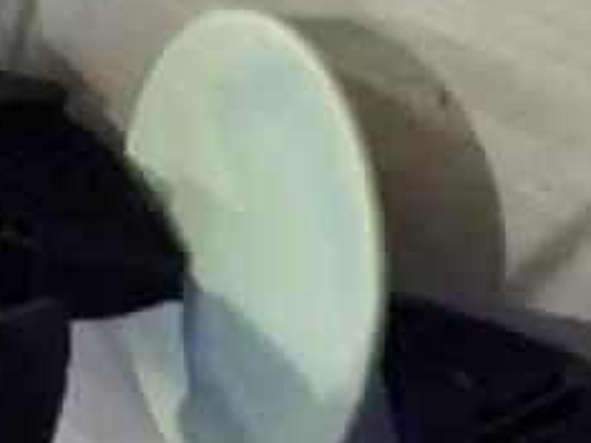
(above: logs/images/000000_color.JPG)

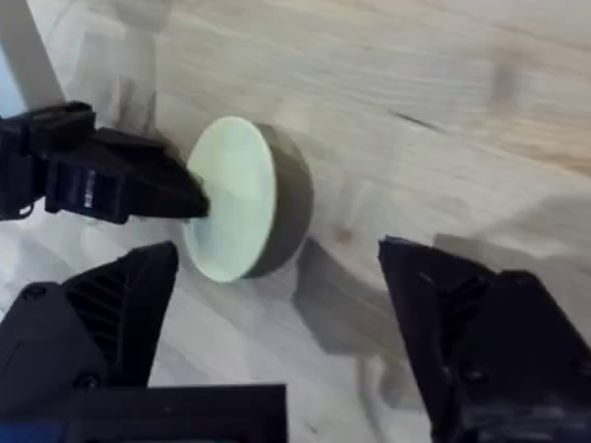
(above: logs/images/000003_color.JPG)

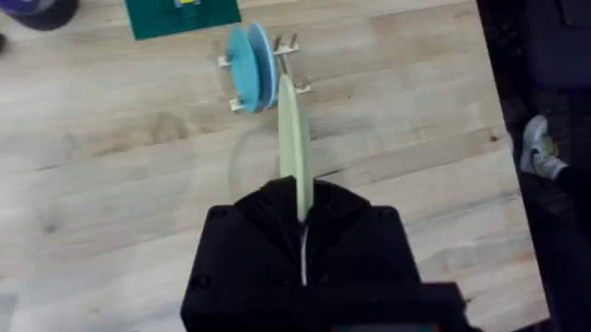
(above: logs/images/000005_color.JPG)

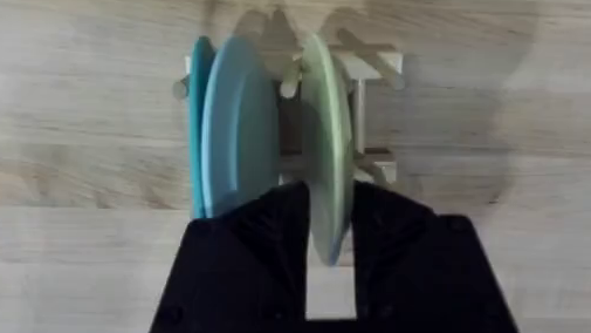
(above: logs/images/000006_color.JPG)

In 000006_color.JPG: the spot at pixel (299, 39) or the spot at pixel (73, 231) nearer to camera the spot at pixel (299, 39)
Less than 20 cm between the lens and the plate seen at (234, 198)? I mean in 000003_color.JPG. nope
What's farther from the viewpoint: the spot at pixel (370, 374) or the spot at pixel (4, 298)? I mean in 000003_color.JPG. the spot at pixel (4, 298)
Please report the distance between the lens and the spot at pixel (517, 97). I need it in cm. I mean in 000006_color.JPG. approximately 27 cm
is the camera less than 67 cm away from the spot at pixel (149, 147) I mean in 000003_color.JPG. yep
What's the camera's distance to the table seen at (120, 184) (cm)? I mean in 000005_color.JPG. approximately 49 cm
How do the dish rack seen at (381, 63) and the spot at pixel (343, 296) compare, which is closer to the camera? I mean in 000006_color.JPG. the dish rack seen at (381, 63)
